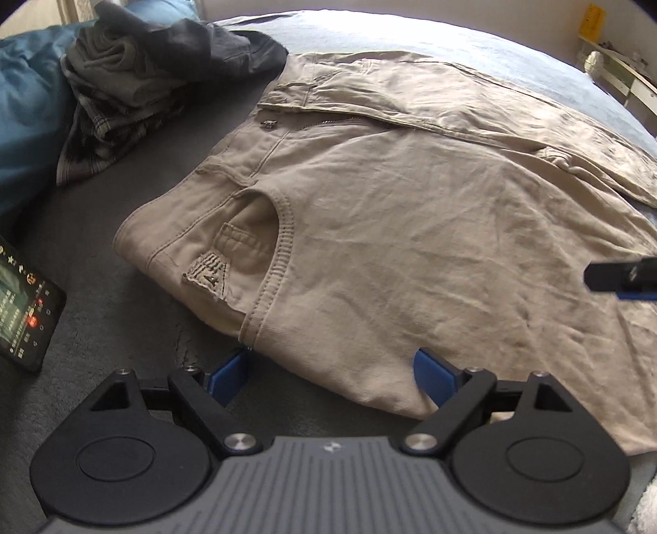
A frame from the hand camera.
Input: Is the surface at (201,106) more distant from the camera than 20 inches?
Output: no
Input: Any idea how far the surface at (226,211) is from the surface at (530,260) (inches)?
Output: 8.3 inches or so.
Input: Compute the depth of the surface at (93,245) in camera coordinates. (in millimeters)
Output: 192 millimeters from the camera.
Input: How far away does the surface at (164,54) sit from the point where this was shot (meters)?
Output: Somewhere near 0.201 meters.
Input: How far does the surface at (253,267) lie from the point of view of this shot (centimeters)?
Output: The surface at (253,267) sits about 17.8 centimeters away.
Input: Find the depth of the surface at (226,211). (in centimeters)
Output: Maybe 19.3 centimeters.
